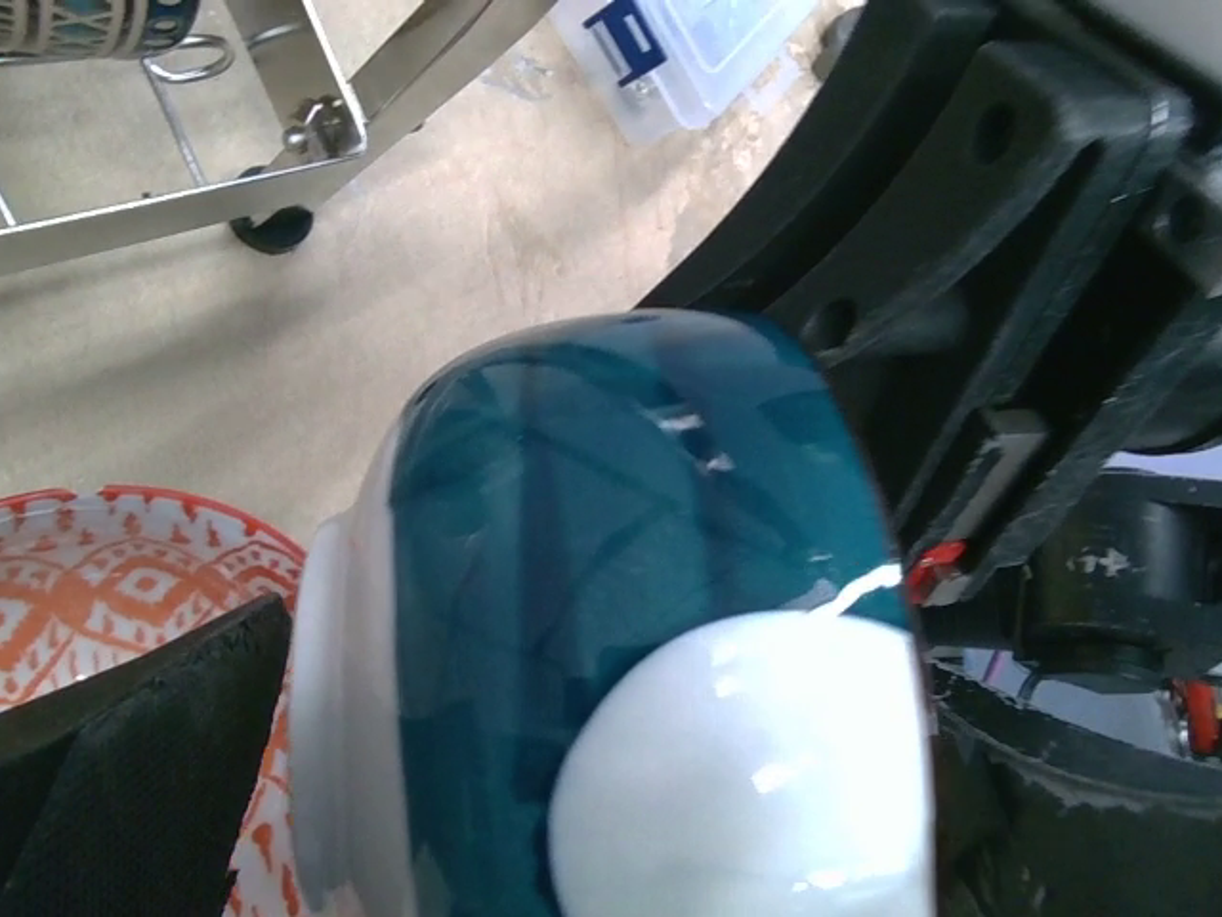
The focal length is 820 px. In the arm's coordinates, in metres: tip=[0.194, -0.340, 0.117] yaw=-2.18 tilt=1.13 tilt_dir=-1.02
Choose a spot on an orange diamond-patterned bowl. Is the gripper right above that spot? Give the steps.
Orange diamond-patterned bowl: pixel (54, 581)
Spot straight below the gripper: (300, 599)
Offset right in the image ≈ -0.063 m
Offset up in the image ≈ 0.003 m
Image right, in the arm's axes = (cos(yaw), sin(yaw)) = (cos(-2.18), sin(-2.18)) = (-0.572, -0.820)
Image up, in the arm's axes = (-sin(yaw), cos(yaw)) = (0.820, -0.572)
Move = offset right × image right + offset up × image up = -0.063 × (-0.572, -0.820) + 0.003 × (0.820, -0.572) = (0.038, 0.050) m
New position = tip + move = (0.194, -0.340) + (0.038, 0.050) = (0.232, -0.290) m
Length of the move = √(0.038² + 0.050²) = 0.063 m
Lined up (within 0.02 m)? 0.063 ≥ 0.02, so no
